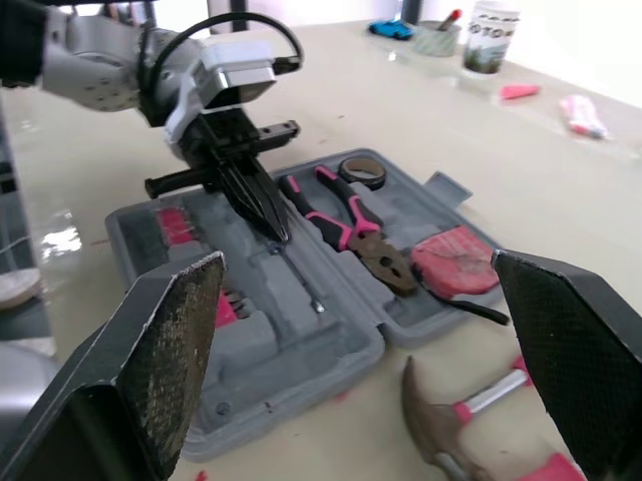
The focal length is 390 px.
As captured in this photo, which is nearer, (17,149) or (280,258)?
(280,258)

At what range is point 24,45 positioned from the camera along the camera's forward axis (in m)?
0.253

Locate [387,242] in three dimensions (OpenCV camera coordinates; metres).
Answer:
(0.050, 0.000, 0.295)

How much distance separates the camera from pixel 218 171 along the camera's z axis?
28.0cm

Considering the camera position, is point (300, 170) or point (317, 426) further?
point (300, 170)

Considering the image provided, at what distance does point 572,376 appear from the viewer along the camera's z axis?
0.232 ft

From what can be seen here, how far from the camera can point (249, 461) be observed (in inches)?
7.35

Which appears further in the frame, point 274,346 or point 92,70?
point 92,70

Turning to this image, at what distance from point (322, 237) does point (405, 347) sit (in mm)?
100

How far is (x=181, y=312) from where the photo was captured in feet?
0.240

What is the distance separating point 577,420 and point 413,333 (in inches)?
6.36

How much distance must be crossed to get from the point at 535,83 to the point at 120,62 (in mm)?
657

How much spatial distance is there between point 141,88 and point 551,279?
0.297m

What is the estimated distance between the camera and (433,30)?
695 millimetres

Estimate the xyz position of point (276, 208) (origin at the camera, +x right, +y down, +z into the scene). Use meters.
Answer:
(-0.032, -0.023, 0.280)

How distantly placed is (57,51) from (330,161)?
0.734 ft

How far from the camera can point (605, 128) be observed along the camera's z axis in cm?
55.1

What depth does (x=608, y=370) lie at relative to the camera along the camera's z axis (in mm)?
62

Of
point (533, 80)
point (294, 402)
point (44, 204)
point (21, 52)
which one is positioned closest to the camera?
point (294, 402)

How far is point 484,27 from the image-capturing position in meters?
0.601

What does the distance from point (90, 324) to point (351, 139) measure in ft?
1.072

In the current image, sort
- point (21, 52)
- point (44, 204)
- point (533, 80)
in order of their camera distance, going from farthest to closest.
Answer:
point (533, 80) → point (44, 204) → point (21, 52)

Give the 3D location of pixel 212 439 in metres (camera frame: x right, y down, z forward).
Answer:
(-0.050, 0.090, 0.176)
